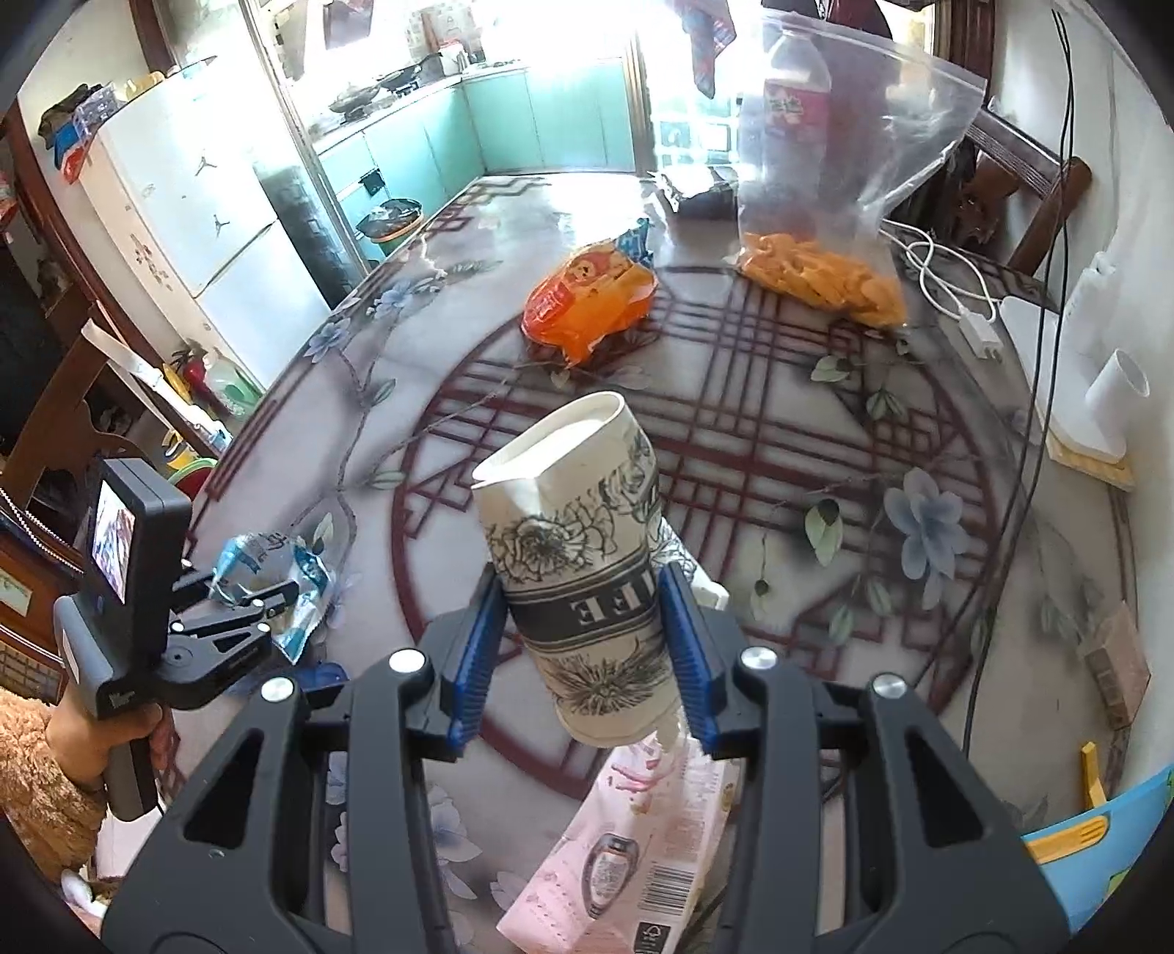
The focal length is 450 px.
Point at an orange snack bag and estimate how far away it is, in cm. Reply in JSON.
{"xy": [582, 305], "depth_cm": 31.9}
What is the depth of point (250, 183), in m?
1.106
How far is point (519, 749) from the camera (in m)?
0.198
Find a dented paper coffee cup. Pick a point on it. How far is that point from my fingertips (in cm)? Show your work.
Where the fingertips would meet: pixel (588, 584), depth ≈ 12.9 cm
Dented paper coffee cup: pixel (580, 557), depth ≈ 10.5 cm
Forward = object depth − fingertip depth = 10.5 − 12.9 = -2.4 cm
Right of the fingertips ≈ -0.2 cm
Down from the fingertips ≈ -1.4 cm
Total distance = √(forward² + right² + down²) = √((-2.4)² + (-0.2)² + (-1.4)²) = 2.8 cm
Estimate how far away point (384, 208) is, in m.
1.713
